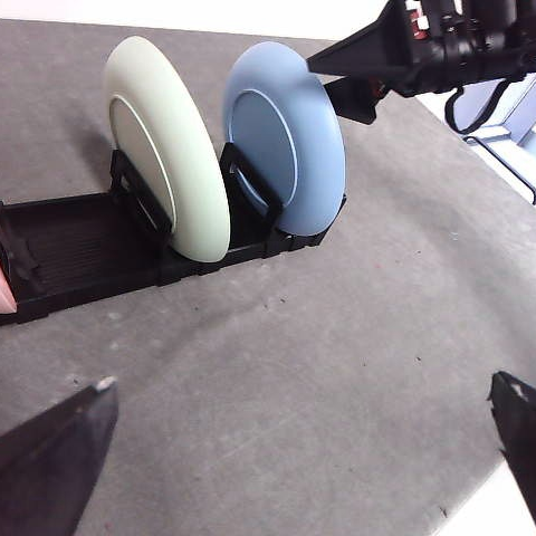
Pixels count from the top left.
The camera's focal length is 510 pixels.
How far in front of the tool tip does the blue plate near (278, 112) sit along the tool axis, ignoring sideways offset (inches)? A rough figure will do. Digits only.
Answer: 15
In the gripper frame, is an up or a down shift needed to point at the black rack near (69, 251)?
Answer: down
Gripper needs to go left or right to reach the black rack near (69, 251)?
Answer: left
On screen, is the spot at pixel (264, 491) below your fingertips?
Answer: yep
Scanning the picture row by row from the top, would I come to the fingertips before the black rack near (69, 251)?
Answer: nope
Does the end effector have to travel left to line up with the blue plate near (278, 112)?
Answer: yep
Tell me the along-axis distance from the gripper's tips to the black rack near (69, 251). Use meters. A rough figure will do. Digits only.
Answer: 0.34
